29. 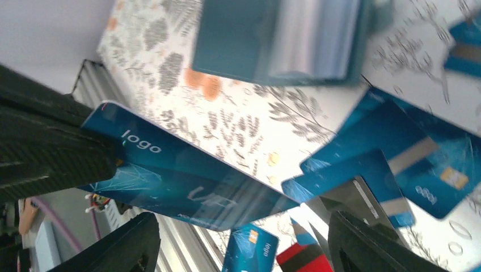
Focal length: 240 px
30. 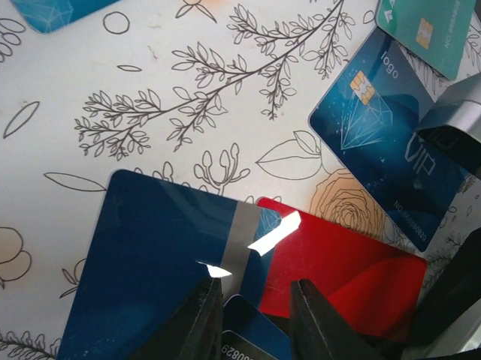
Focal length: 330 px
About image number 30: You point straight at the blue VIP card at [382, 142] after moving 5.0 centimetres to the right and 3.0 centimetres up.
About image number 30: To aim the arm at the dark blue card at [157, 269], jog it 2.8 centimetres to the left and 1.0 centimetres up.
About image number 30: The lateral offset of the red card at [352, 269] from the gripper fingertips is 3.7 centimetres to the right.
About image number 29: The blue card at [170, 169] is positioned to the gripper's left.
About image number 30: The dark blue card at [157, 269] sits 9.1 centimetres from the camera.
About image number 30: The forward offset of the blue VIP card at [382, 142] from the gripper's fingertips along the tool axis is 5.2 centimetres.
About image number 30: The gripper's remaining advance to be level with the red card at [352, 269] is 2.7 centimetres.
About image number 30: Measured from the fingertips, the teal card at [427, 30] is 12.8 centimetres away.
